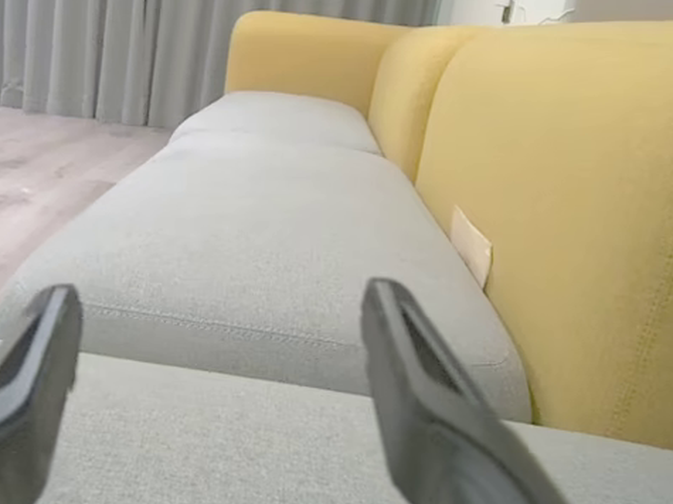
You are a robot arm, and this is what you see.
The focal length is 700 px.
| viewer distance to point (551, 19) | 1.89 meters. |
| point (264, 170) camera distance | 1.21 meters. |
| camera-to-point (651, 222) distance | 0.63 meters. |
| point (78, 486) camera range | 0.33 meters. |
